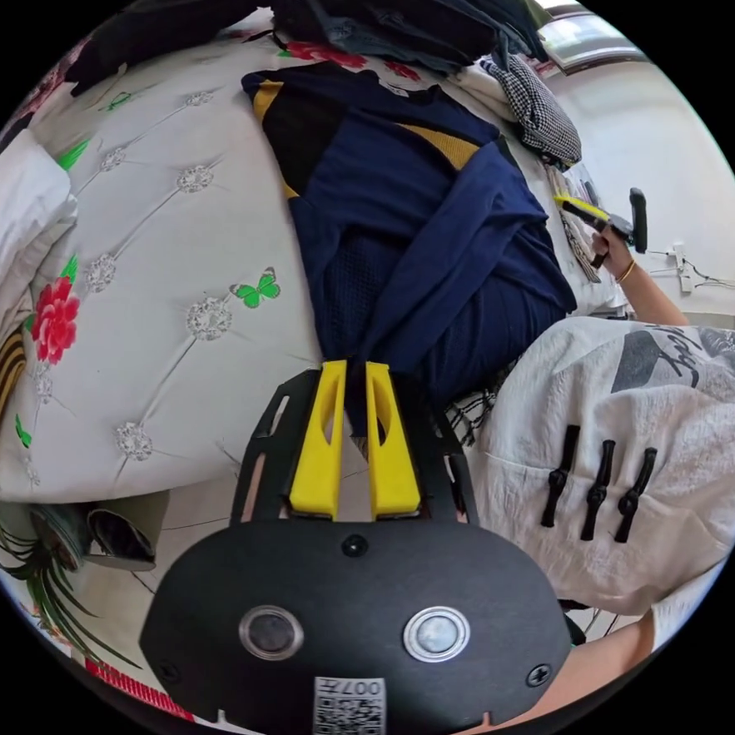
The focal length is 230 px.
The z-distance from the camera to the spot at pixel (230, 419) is 15.2cm.
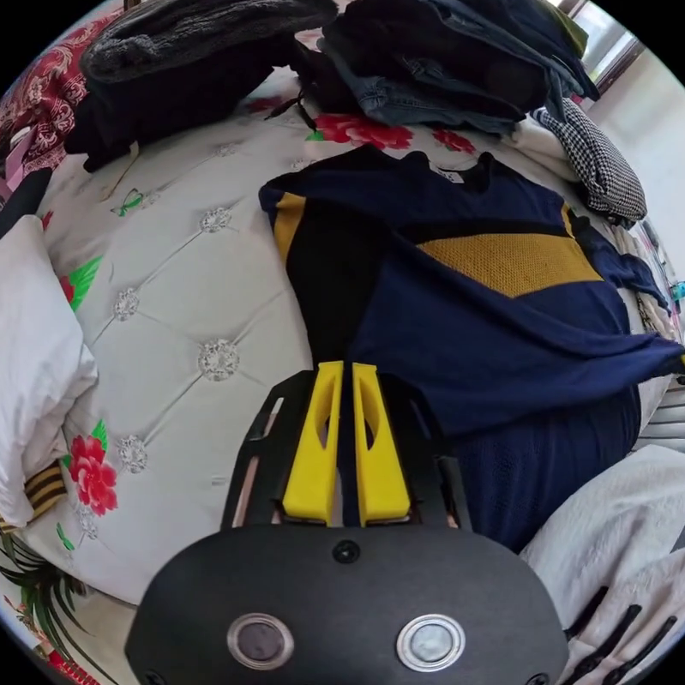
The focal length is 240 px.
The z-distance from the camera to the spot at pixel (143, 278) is 17.3cm.
